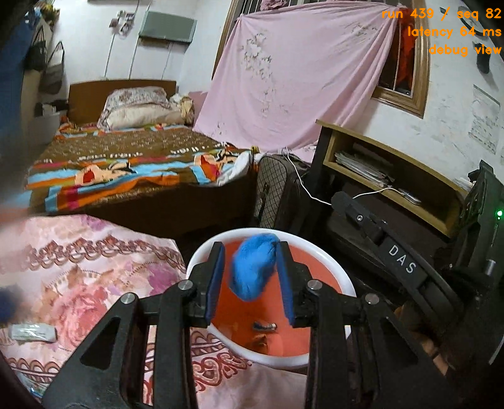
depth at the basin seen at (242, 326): 431 mm
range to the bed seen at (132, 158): 843 mm
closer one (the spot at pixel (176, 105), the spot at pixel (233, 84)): the spot at pixel (233, 84)
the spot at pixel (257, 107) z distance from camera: 1263 mm
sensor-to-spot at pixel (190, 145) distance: 1188 mm
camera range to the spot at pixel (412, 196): 465 mm
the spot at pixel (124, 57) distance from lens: 1477 mm
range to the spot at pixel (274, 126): 1190 mm
